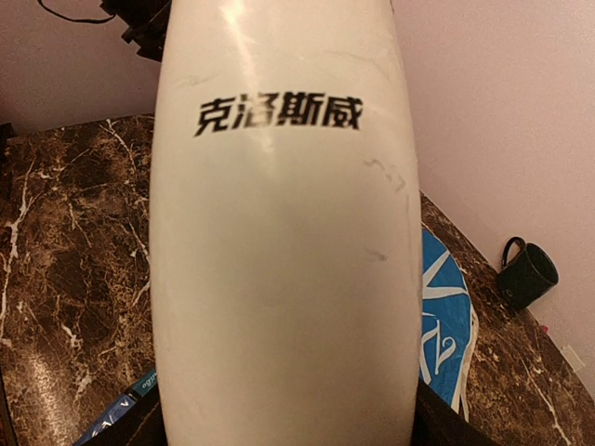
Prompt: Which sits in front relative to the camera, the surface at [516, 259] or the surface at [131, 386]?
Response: The surface at [131, 386].

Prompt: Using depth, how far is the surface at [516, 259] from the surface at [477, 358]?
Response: 19.1 centimetres.

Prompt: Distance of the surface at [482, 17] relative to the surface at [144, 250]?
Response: 67.5 centimetres.

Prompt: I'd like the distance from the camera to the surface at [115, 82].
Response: 48.4 centimetres.

